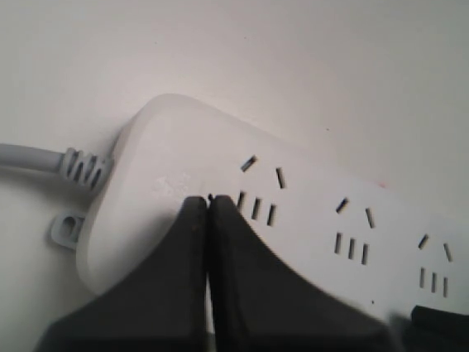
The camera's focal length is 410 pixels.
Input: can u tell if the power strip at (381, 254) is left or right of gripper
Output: Right
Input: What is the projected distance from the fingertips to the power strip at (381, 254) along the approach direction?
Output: 3.3 centimetres
